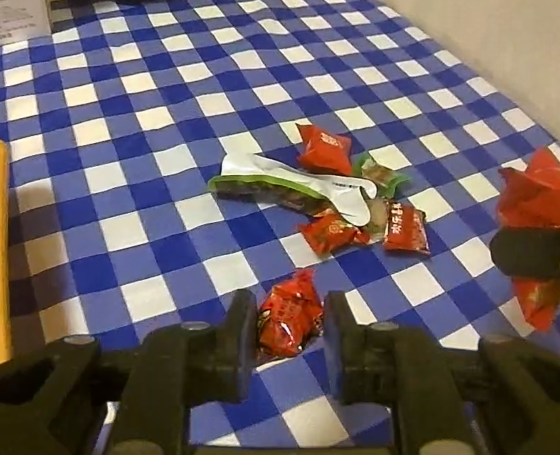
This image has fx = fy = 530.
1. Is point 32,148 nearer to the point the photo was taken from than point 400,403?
nope
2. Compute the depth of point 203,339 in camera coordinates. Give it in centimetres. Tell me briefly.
Approximately 10.4 centimeters.
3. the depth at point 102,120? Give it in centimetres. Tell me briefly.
42.0 centimeters from the camera.
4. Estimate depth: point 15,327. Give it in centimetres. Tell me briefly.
28.9 centimeters.
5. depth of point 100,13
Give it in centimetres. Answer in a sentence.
Point 100,13 sits about 53.6 centimeters away.
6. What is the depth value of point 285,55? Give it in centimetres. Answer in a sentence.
Point 285,55 sits about 51.6 centimeters away.
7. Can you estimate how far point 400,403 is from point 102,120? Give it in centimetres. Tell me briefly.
roughly 39.9 centimeters
